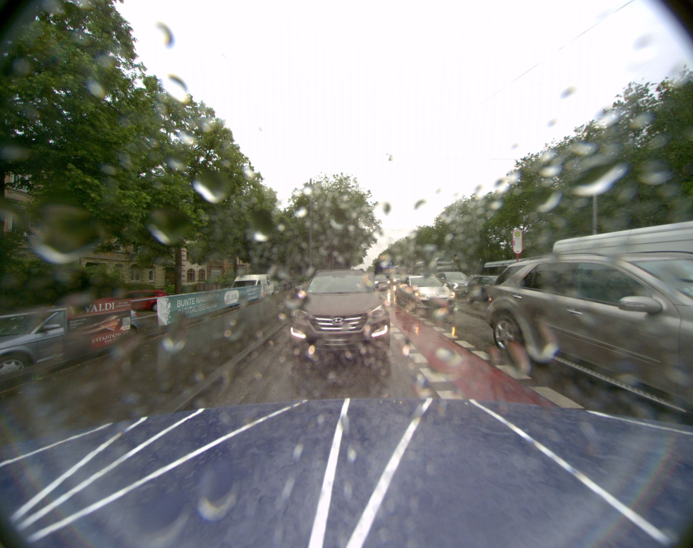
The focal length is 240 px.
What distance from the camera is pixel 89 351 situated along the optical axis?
4296 mm

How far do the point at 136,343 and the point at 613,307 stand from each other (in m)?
7.97

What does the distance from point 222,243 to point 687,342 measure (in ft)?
72.9

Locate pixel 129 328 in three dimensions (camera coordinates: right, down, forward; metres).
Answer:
(-4.58, 1.08, 5.08)

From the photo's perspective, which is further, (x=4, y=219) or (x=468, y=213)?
(x=468, y=213)

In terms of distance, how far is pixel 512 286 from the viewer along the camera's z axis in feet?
14.5

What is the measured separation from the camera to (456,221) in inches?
2190

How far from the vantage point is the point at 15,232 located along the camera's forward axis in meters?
8.75

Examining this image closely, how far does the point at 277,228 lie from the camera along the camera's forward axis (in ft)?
104

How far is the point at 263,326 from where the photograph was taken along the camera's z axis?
764cm

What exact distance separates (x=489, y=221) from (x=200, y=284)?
171 feet

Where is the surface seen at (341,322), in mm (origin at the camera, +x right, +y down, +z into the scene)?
(-109, 752, 4017)

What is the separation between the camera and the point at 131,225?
8.55m

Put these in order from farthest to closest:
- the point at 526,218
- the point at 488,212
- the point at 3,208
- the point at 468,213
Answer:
the point at 468,213, the point at 488,212, the point at 526,218, the point at 3,208

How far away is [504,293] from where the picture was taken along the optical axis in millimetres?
4621

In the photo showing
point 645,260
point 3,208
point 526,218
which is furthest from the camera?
point 526,218

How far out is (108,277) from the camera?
62.2 feet

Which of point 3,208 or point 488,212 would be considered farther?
point 488,212

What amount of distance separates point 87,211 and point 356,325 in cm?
948

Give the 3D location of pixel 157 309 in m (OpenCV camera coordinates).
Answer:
(-4.60, 0.80, 5.87)

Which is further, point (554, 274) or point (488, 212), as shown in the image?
point (488, 212)

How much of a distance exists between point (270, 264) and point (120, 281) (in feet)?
66.6

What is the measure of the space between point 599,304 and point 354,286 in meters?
4.42
